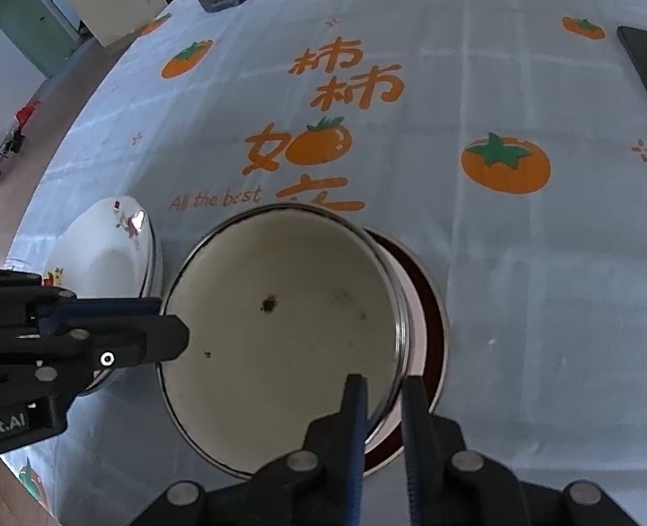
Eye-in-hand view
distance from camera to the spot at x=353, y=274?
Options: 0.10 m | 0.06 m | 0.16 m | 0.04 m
0.16 m
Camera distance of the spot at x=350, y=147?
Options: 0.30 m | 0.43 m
0.30 m
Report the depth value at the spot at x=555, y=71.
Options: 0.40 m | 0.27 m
0.27 m
